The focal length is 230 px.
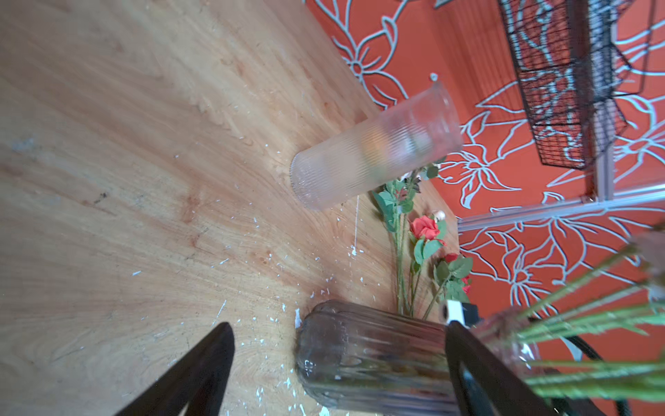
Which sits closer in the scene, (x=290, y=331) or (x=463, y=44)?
(x=290, y=331)

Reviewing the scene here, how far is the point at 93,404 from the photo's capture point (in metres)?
0.152

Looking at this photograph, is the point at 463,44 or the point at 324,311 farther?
the point at 463,44

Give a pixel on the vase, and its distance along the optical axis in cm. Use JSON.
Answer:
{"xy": [374, 356], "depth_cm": 21.1}

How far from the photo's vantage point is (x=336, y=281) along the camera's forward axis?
340 mm

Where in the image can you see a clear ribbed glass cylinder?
(374, 151)

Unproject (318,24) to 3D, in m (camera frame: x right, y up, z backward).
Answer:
(-0.040, 0.326, -0.463)

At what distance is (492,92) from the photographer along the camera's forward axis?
530mm

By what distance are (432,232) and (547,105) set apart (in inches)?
14.36

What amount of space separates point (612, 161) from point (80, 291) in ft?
3.129

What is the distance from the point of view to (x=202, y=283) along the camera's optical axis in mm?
213

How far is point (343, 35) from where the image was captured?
497mm

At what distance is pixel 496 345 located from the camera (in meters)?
0.154

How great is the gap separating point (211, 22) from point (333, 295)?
36.1 cm

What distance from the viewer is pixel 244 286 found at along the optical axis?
24.1 centimetres

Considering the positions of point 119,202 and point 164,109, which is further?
point 164,109

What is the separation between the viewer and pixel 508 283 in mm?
743

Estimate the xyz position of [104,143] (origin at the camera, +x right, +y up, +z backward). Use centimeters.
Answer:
(-18.6, 4.2, -18.5)

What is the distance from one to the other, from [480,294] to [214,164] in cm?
87.2
